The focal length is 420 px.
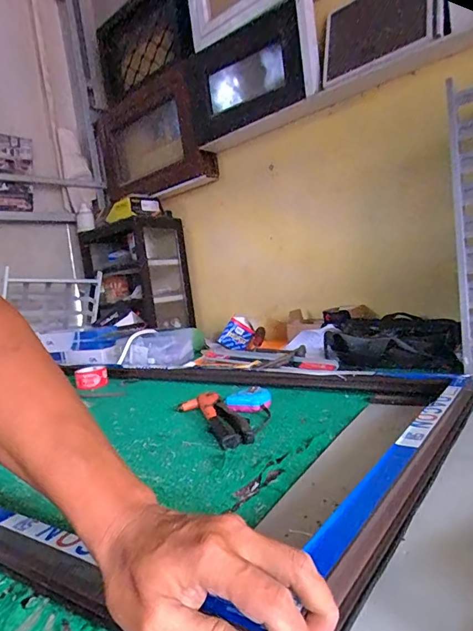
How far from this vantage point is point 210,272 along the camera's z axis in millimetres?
1609

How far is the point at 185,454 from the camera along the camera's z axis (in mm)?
612

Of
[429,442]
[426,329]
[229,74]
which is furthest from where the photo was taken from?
[229,74]

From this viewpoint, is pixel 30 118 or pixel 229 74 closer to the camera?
pixel 229 74

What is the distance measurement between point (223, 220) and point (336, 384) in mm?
891

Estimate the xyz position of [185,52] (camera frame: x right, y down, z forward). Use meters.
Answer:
(-0.175, -0.910, 1.456)

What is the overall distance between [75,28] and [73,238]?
87.2 cm

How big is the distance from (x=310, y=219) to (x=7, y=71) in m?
1.358

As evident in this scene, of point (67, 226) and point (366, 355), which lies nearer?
point (366, 355)

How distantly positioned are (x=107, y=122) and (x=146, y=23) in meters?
0.394

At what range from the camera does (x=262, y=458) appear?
0.553 meters

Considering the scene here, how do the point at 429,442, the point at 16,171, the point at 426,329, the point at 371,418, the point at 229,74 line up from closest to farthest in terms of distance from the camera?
the point at 429,442, the point at 371,418, the point at 426,329, the point at 229,74, the point at 16,171

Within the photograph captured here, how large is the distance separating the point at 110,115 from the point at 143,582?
186.2cm

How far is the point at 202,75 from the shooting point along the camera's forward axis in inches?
54.11

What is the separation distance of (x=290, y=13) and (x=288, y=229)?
22.13 inches

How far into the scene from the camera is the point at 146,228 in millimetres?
1481

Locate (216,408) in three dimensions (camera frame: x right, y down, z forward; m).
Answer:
(-0.035, 0.164, 0.738)

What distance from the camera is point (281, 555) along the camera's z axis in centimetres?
25.5

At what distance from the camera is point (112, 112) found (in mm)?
1742

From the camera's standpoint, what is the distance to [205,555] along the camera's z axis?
0.789ft

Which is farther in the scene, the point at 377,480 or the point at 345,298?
the point at 345,298

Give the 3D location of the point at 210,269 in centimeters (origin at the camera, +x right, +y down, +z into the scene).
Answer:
(-10.0, -17.7, 160.6)

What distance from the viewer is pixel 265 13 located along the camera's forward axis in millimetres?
1122
